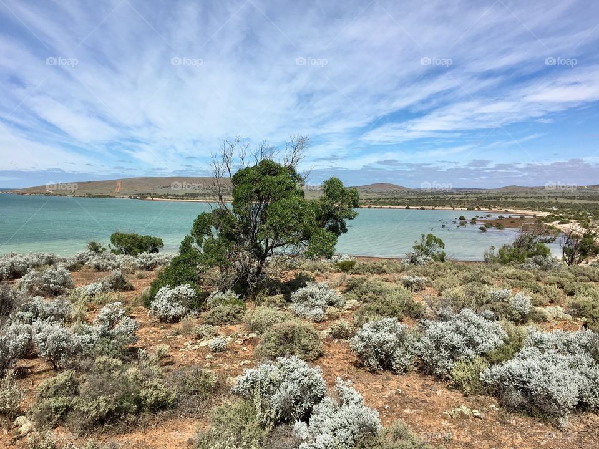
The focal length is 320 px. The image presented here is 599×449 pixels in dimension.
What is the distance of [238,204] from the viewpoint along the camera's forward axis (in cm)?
1028

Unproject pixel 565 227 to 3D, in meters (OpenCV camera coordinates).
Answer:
(33.09, 0.35, 39.59)

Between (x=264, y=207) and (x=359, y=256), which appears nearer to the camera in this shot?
(x=264, y=207)

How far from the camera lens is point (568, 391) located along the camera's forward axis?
13.2ft

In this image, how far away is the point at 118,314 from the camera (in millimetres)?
7102

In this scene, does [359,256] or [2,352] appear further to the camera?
[359,256]

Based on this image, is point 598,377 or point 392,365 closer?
point 598,377

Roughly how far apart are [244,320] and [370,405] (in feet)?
13.4

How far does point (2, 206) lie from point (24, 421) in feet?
315

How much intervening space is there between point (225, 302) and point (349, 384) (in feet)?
17.9

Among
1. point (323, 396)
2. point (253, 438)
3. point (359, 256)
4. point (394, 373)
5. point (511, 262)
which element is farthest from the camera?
point (359, 256)

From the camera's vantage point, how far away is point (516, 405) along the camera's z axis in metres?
4.24

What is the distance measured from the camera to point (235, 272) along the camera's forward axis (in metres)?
10.5

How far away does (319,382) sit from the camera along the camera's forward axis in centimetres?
447

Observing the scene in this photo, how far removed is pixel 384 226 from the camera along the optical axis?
50719 mm

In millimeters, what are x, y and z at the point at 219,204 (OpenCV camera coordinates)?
(-2627, -649, 10516)

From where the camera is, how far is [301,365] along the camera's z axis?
15.7 feet

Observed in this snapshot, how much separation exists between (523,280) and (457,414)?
9485 mm

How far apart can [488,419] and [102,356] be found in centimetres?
593

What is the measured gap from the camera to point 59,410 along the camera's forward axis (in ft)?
13.4

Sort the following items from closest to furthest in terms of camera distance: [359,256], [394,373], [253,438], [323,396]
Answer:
[253,438] < [323,396] < [394,373] < [359,256]

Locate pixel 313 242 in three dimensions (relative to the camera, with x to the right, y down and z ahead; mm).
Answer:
(419, 550, 9508)

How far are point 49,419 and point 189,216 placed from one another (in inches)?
2639
